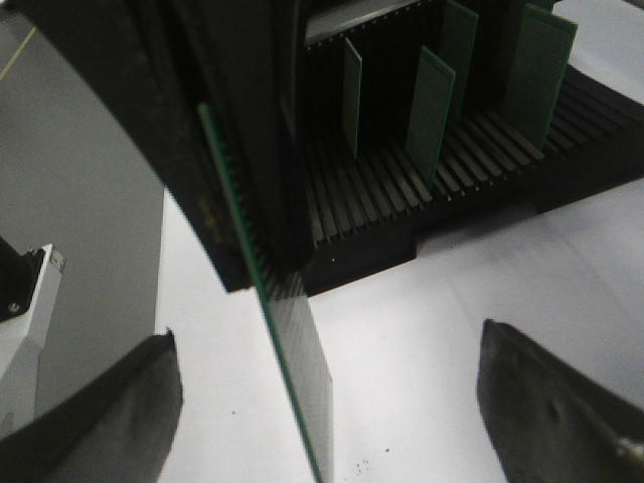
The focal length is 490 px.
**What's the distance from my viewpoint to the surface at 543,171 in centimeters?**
32.1

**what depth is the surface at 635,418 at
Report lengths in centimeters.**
7.4

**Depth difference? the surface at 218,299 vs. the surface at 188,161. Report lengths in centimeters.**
27.5

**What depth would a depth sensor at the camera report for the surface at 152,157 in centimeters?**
9.7

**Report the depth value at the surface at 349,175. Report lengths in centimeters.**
37.8

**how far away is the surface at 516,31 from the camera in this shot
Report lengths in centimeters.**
37.3

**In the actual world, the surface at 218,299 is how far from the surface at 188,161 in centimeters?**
28.6

